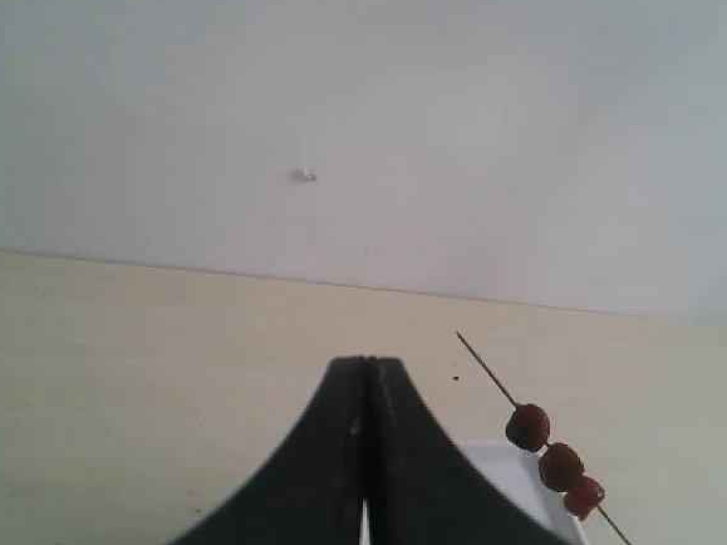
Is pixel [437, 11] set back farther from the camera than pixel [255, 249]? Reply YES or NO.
NO.
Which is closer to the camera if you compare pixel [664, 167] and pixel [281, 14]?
Pixel [281, 14].
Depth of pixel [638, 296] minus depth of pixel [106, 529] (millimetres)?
About 354mm.
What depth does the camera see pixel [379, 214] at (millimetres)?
About 574mm.
